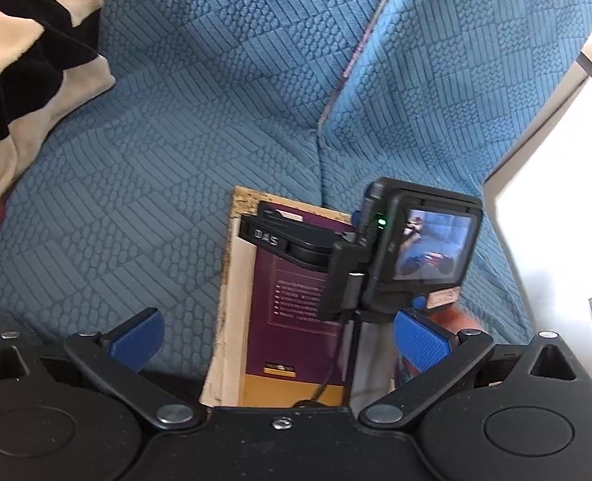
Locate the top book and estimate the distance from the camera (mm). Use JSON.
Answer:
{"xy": [293, 319], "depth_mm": 305}

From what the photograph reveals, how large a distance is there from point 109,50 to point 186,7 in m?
0.125

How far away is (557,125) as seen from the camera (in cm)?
55.2

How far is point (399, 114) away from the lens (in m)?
0.504

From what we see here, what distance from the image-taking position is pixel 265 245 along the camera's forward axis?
0.268 m

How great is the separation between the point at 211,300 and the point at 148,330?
0.223 metres

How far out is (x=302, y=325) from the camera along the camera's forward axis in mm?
305

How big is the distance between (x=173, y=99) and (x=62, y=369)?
462 millimetres

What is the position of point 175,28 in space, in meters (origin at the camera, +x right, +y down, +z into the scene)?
(-0.164, -0.290, 0.405)

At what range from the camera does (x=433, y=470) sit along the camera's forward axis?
0.046 metres

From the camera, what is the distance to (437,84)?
465mm

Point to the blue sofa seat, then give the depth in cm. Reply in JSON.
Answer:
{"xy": [139, 190], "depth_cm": 36.5}

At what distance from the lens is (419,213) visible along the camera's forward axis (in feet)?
0.646

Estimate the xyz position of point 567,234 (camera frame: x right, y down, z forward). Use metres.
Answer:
(0.510, -0.004, 0.526)

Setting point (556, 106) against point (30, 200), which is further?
point (556, 106)

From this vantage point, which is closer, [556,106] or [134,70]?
[134,70]

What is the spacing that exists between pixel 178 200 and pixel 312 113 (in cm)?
24.8

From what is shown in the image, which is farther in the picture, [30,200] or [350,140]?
[350,140]

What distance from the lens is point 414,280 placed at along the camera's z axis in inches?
8.51
